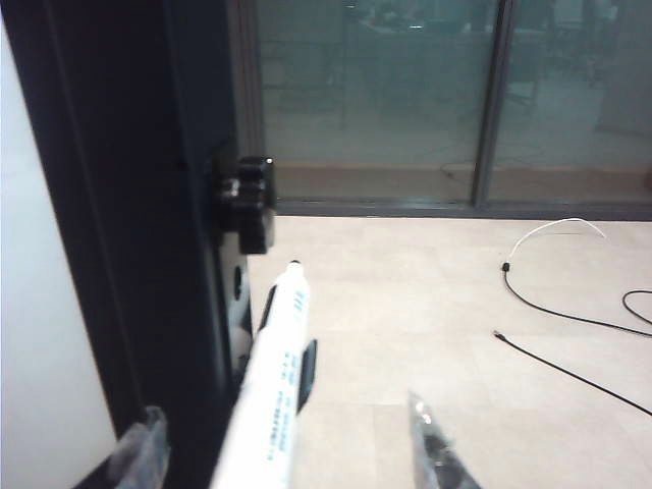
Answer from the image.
Estimate depth: the point at column 385, row 168. 2.11 meters
Does the black clamp knob at column 250, row 199 fall at a range of less than 0.04 meters from the camera? nope
Estimate how far from the lens the white pen at column 276, row 378 is. 0.11 meters
Identify whichever of the point at column 123, row 170 and the point at column 495, row 221 lies farther from the camera. the point at column 495, row 221
The point at column 271, row 44 or the point at column 82, row 216, which one's closer? the point at column 82, row 216
So is the point at column 606, row 246 further from the camera than 3 meters, would you say? nope
